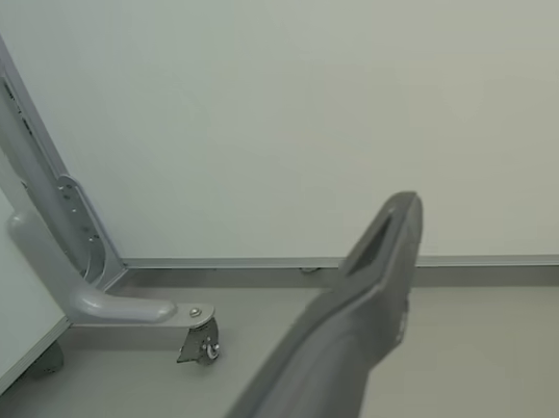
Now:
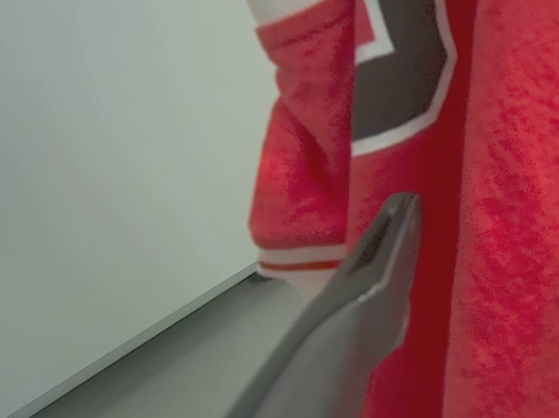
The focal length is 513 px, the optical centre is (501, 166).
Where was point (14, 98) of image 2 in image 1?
out of view
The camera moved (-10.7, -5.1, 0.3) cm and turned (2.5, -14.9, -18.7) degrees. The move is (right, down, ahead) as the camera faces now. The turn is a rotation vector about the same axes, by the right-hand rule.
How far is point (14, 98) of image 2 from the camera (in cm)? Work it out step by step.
Same point in image 1: out of view, so can't triangulate
Depth ~ 46.2 cm
